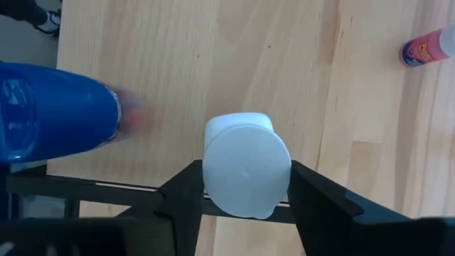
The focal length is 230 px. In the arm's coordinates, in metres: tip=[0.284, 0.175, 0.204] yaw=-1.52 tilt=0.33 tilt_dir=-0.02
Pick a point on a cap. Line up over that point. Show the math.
Cap: at (284, 186)
Spot straight below the gripper: (248, 169)
Gap right in the picture ≈ 0.014 m
Gap up in the picture ≈ -0.005 m
Picture right, in the arm's axes = (cos(yaw), sin(yaw)) = (cos(-1.52), sin(-1.52)) = (0.051, -0.999)
Picture up, in the arm's axes = (-sin(yaw), cos(yaw)) = (0.999, 0.051)
Move = gap right · picture right + gap up · picture up = 0.014 · (0.051, -0.999) + (-0.005) · (0.999, 0.051) = (-0.004, -0.014) m
New position = tip + move = (0.284, 0.175) + (-0.004, -0.014) = (0.280, 0.161) m
Length of the move = √((-0.004)² + (-0.014)²) = 0.015 m
Lined up already (within 0.02 m)? 0.015 < 0.02, so yes
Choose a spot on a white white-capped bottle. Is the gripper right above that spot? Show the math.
White white-capped bottle: at (245, 167)
Spot straight below the gripper: (248, 169)
Gap right in the picture ≈ -0.003 m
Gap up in the picture ≈ 0.004 m
Picture right, in the arm's axes = (cos(yaw), sin(yaw)) = (cos(-1.52), sin(-1.52)) = (0.051, -0.999)
Picture up, in the arm's axes = (-sin(yaw), cos(yaw)) = (0.999, 0.051)
Move = gap right · picture right + gap up · picture up = -0.003 · (0.051, -0.999) + 0.004 · (0.999, 0.051) = (0.004, 0.003) m
New position = tip + move = (0.284, 0.175) + (0.004, 0.003) = (0.288, 0.178) m
Length of the move = √(0.004² + 0.003²) = 0.005 m
Lined up (within 0.02 m)? 0.005 < 0.02, so yes
